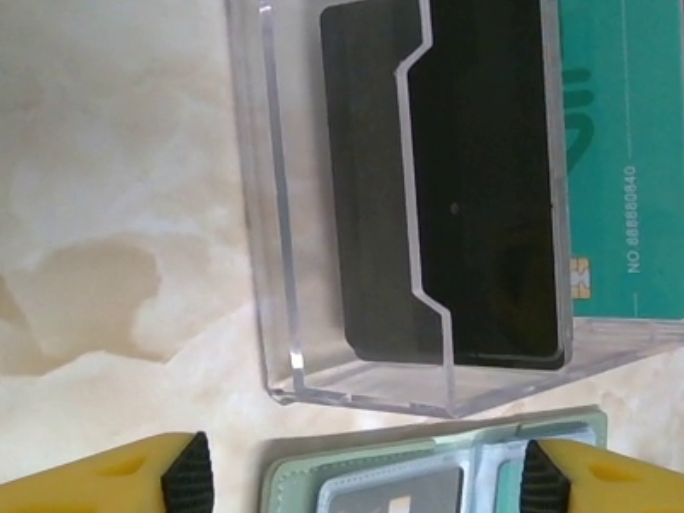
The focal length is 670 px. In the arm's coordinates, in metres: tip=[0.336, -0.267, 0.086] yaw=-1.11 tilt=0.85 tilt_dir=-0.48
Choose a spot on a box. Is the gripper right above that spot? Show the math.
Box: at (280, 184)
Going straight down, the gripper lands at: (146, 380)
Error right in the image: about 0.034 m
Error up in the image: about 0.044 m
Image right, in the arm's axes = (cos(yaw), sin(yaw)) = (cos(-1.11), sin(-1.11)) = (0.445, -0.896)
Image up, in the arm's axes = (-sin(yaw), cos(yaw)) = (0.896, 0.445)
Move = error right * image right + error up * image up = 0.034 * (0.445, -0.896) + 0.044 * (0.896, 0.445) = (0.055, -0.011) m
Target = tip + move = (0.336, -0.267) + (0.055, -0.011) = (0.391, -0.278) m
Length of the move = sqrt(0.055^2 + (-0.011)^2) = 0.056 m
Lined up (within 0.02 m)? 0.056 >= 0.02, so no
